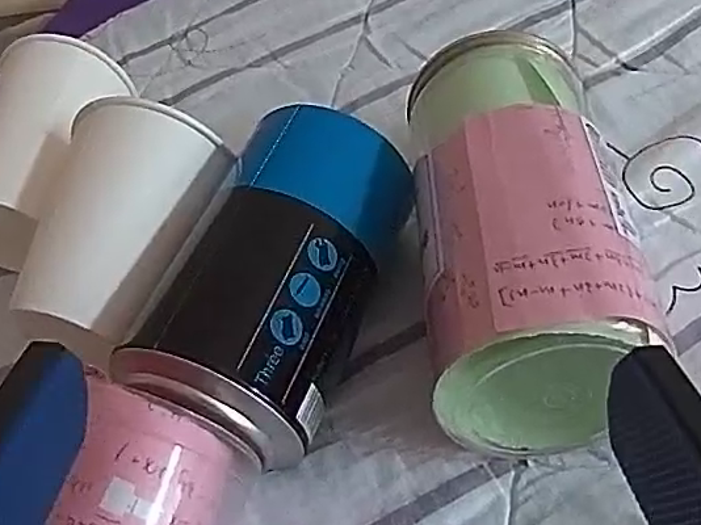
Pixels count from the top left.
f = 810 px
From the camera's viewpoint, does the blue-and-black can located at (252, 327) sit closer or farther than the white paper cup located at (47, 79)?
closer
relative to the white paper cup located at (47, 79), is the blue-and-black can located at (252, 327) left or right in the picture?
right
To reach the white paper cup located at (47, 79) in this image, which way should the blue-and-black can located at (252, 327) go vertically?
up
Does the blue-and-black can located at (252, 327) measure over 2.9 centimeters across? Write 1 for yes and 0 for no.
1
